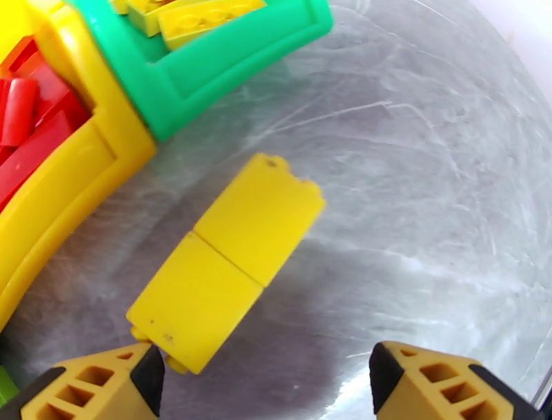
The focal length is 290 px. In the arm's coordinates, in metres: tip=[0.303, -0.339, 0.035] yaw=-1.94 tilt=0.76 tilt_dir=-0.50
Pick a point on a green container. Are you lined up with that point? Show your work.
Green container: at (171, 86)
Going straight down, the gripper lands at: (263, 344)
Gap right in the image ≈ -0.041 m
Gap up in the image ≈ 0.095 m
Image right, in the arm's axes = (cos(yaw), sin(yaw)) = (cos(-1.94), sin(-1.94)) = (-0.361, -0.933)
Image up, in the arm's axes = (-sin(yaw), cos(yaw)) = (0.933, -0.361)
Move = gap right × image right + gap up × image up = -0.041 × (-0.361, -0.933) + 0.095 × (0.933, -0.361) = (0.103, 0.004) m
Goal = tip + move = (0.303, -0.339) + (0.103, 0.004) = (0.406, -0.335) m
Length of the move = √(0.103² + 0.004²) = 0.103 m
Lined up (within 0.02 m)? 0.103 ≥ 0.02, so no
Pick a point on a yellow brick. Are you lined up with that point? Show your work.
Yellow brick: at (265, 212)
Going straight down, the gripper lands at: (263, 344)
Gap right in the image ≈ -0.004 m
Gap up in the image ≈ 0.051 m
Image right, in the arm's axes = (cos(yaw), sin(yaw)) = (cos(-1.94), sin(-1.94)) = (-0.361, -0.933)
Image up, in the arm's axes = (-sin(yaw), cos(yaw)) = (0.933, -0.361)
Move = gap right × image right + gap up × image up = -0.004 × (-0.361, -0.933) + 0.051 × (0.933, -0.361) = (0.049, -0.015) m
Goal = tip + move = (0.303, -0.339) + (0.049, -0.015) = (0.352, -0.354) m
Length of the move = √(0.049² + (-0.015)²) = 0.051 m
Lined up (within 0.02 m)? 0.051 ≥ 0.02, so no
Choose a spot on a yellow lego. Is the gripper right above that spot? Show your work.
Yellow lego: at (183, 23)
Going straight down, the gripper lands at: (263, 344)
Gap right in the image ≈ -0.050 m
Gap up in the image ≈ 0.160 m
Image right, in the arm's axes = (cos(yaw), sin(yaw)) = (cos(-1.94), sin(-1.94)) = (-0.361, -0.933)
Image up, in the arm's axes = (-sin(yaw), cos(yaw)) = (0.933, -0.361)
Move = gap right × image right + gap up × image up = -0.050 × (-0.361, -0.933) + 0.160 × (0.933, -0.361) = (0.167, -0.011) m
Goal = tip + move = (0.303, -0.339) + (0.167, -0.011) = (0.470, -0.350) m
Length of the move = √(0.167² + (-0.011)²) = 0.167 m
Lined up (within 0.02 m)? 0.167 ≥ 0.02, so no
